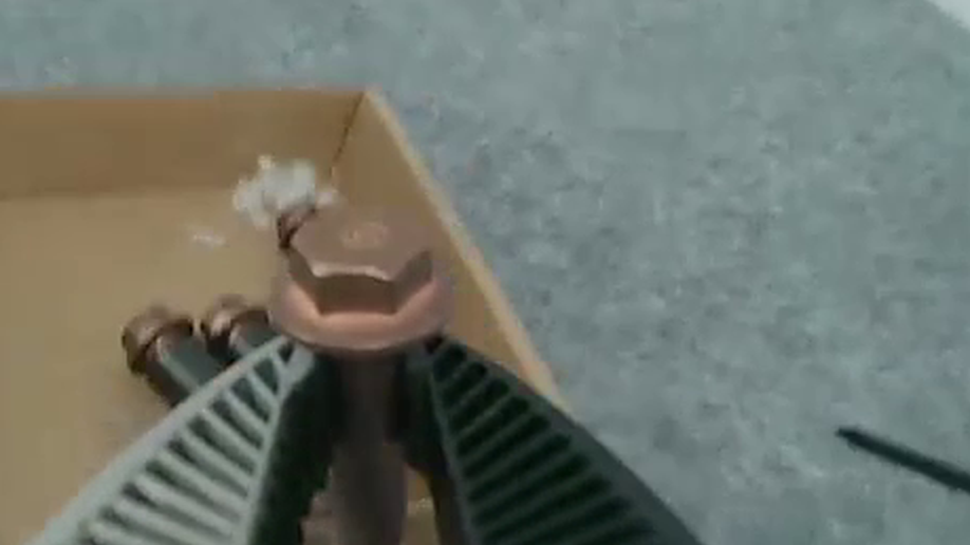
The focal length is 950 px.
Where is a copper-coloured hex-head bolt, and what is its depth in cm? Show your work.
Position in the image: (362, 290)
Opposite edges: (347, 355), (382, 215)
Span in pixels = √((382 - 347)² + (355 - 215)²) = 144 px
Actual span ≈ 1.9 cm
Depth = focal length · actual span / span in pixels = 950 · 1.9 / 144 = 12.5 cm
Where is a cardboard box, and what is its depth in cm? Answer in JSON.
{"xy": [24, 216], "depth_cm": 35.1}
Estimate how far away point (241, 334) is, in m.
0.292
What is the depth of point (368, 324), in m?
0.115
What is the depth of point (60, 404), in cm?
29.8
